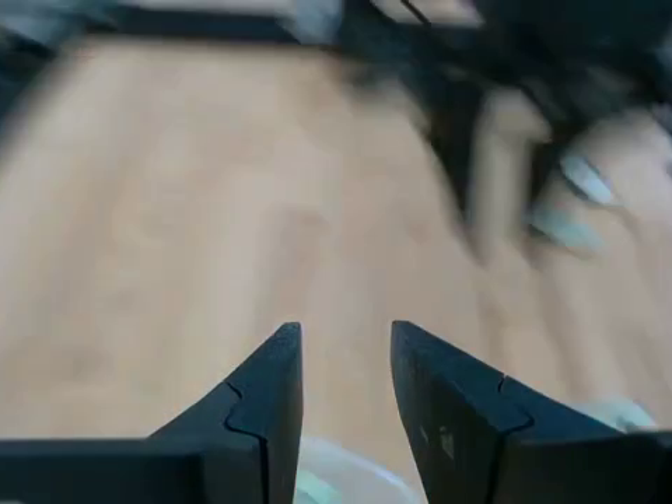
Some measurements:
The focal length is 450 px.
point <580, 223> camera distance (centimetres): 45.1
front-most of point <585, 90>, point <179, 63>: point <585, 90>
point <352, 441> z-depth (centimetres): 31.0
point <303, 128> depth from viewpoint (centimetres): 52.0
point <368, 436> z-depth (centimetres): 31.4
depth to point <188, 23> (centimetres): 63.1
